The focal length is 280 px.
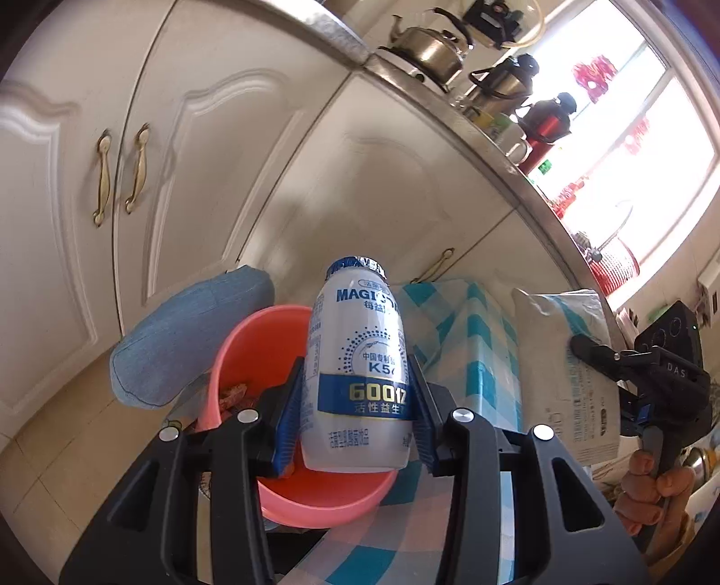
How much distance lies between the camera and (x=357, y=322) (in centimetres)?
10.4

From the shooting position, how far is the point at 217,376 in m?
0.19

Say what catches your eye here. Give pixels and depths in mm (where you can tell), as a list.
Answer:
- bottle (358, 359): 94 mm
- bin (251, 347)
- desk (468, 323): 392 mm

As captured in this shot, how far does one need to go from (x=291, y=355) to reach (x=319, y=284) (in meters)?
0.36

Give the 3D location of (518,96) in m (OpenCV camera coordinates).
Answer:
(0.488, -0.594, 0.558)

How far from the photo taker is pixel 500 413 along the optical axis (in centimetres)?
26.7

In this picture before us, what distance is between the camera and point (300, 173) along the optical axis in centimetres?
56.9

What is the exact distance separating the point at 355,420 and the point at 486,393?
0.25 metres

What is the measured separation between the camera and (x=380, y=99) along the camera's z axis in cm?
43.8

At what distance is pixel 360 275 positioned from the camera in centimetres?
12.3

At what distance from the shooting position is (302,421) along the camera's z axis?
90mm

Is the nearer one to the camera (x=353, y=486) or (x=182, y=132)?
(x=353, y=486)

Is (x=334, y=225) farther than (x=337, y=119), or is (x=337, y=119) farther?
(x=334, y=225)

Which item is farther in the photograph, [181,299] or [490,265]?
[490,265]

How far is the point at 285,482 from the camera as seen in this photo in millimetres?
329

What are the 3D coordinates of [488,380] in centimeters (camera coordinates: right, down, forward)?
(16.2, 10.4, 29.7)

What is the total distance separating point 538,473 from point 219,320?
0.987 ft

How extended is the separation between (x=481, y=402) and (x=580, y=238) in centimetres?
96.3
